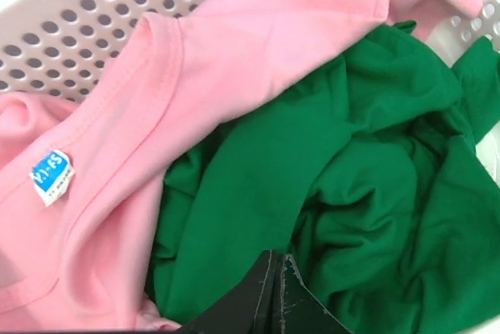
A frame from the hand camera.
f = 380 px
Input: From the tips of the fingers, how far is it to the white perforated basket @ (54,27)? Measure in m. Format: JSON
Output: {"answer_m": 0.17}
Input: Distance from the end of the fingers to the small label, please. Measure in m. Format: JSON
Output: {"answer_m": 0.13}
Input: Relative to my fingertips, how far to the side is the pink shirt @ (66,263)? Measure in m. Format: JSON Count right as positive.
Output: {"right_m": -0.09}
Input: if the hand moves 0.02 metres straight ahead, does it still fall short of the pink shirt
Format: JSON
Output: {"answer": false}
